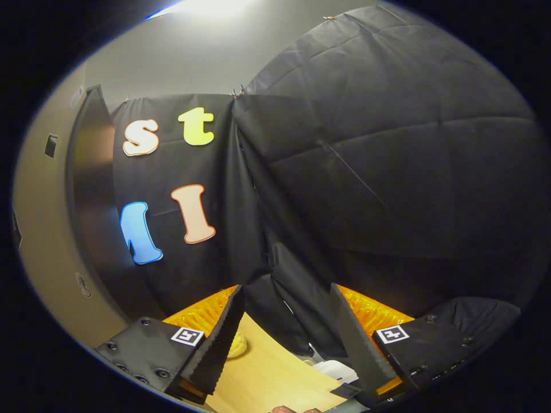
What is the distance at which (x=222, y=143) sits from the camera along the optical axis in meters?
1.016

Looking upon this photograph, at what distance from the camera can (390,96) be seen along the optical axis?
312 mm

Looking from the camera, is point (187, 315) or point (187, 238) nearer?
point (187, 315)

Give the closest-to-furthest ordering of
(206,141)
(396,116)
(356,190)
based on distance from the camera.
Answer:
(396,116) → (356,190) → (206,141)

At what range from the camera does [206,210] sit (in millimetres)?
913

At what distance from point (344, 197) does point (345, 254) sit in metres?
0.221

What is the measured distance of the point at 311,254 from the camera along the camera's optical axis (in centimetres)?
73.9

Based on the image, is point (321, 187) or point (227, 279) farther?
point (227, 279)

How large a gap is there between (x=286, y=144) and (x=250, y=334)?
841 millimetres

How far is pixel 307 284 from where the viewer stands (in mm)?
805

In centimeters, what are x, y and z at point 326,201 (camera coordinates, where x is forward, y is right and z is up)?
(57.2, 16.3, 1.8)

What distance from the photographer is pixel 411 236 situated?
0.358 metres

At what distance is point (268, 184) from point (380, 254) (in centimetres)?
60.5

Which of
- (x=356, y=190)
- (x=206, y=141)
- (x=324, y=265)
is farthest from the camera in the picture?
(x=206, y=141)

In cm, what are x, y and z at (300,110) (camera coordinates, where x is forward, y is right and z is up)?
(57.5, 8.5, 39.5)

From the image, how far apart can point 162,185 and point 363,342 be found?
3.073ft

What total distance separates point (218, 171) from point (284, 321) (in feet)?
3.460

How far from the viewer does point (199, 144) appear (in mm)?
915

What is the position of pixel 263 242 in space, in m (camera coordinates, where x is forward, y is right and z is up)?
(1.004, -0.070, -0.231)

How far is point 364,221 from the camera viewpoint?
1.533 ft

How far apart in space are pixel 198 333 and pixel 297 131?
66.9 centimetres

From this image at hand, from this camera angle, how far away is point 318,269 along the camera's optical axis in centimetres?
73.2

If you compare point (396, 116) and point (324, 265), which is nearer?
point (396, 116)
